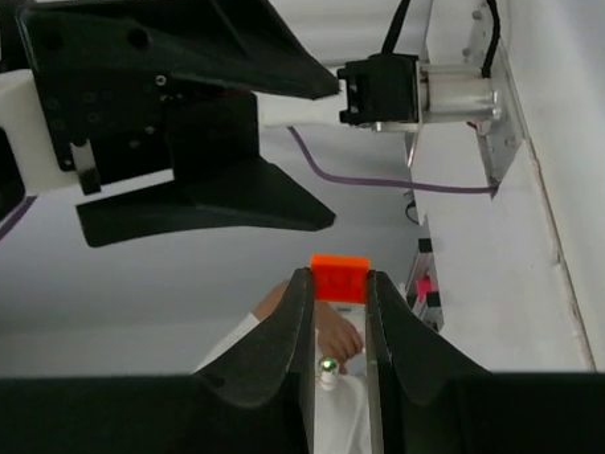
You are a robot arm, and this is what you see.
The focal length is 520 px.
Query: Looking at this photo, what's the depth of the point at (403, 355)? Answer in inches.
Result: 3 inches
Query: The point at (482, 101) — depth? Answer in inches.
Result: 21 inches
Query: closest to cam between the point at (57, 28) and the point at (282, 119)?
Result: The point at (57, 28)
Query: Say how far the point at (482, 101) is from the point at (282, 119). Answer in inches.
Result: 9 inches
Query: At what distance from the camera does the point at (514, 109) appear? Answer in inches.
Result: 20 inches
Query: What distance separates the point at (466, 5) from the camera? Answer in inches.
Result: 25 inches
